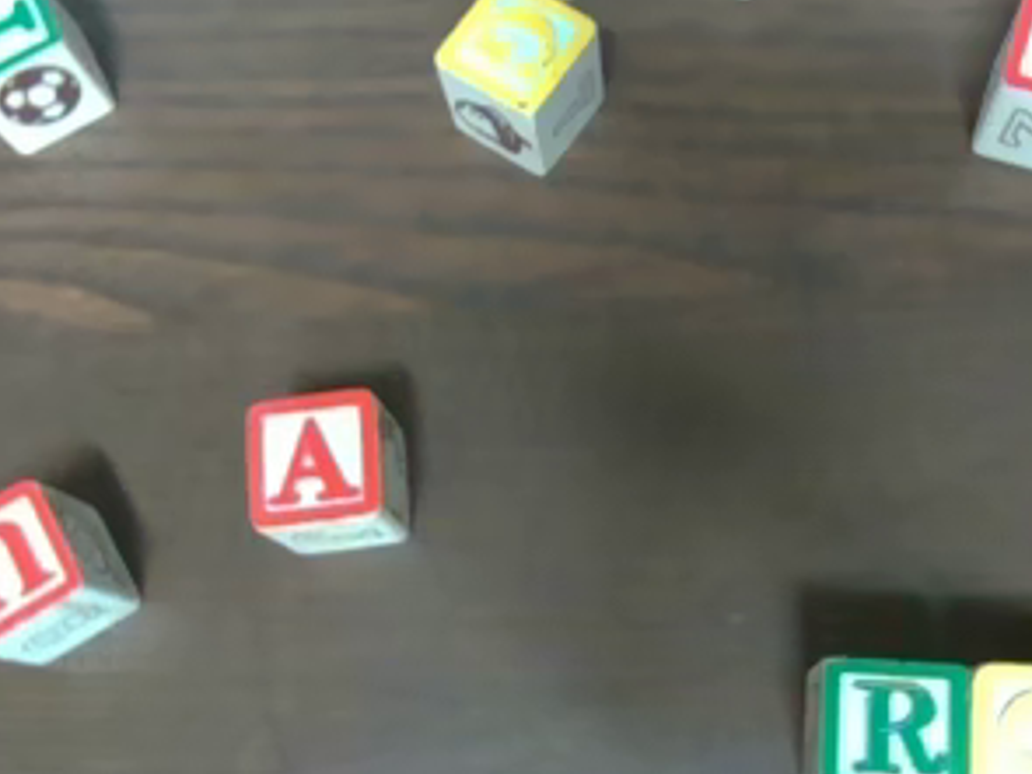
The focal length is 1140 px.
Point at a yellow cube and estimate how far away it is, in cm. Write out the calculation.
Position in the image: (519, 68)
Endpoints: (476, 142), (567, 5)
Span in the image = sqrt((567 - 476)^2 + (142 - 5)^2) = 164 px
True span ≈ 4.1 cm
Depth = focal length * true span / span in the image = 1140 * 4.1 / 164 = 28.5 cm
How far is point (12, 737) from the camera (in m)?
0.277
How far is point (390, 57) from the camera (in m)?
0.313
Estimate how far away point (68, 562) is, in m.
0.254
